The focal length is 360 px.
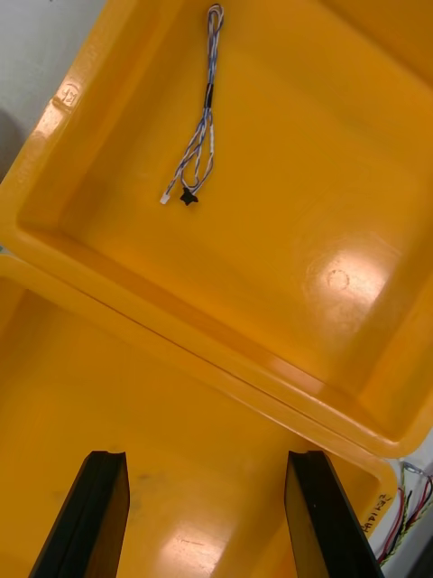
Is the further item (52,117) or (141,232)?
(141,232)

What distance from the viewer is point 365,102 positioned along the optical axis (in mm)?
294

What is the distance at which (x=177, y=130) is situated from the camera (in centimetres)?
28.1

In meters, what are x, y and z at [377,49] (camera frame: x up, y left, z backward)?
(0.198, -0.139, -0.290)

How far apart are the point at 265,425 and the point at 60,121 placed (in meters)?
0.282

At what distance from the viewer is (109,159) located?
0.911ft

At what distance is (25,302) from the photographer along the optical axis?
0.927 ft

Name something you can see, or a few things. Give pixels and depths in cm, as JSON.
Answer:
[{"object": "yellow bins", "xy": [298, 272], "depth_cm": 30.3}]

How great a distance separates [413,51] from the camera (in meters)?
0.285

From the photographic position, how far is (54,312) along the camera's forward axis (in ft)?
0.939

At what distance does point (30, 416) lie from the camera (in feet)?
0.960

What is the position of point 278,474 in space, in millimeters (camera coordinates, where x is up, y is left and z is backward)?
(-169, -63, -322)

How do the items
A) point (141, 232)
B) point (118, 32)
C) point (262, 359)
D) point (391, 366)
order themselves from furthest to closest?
point (391, 366) > point (141, 232) > point (262, 359) > point (118, 32)

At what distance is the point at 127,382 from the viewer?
0.299m

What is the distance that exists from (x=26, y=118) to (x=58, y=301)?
15.3 centimetres

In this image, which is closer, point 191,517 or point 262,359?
point 262,359

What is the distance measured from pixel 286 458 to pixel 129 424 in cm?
14.5

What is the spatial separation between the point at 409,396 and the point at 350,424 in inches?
2.27
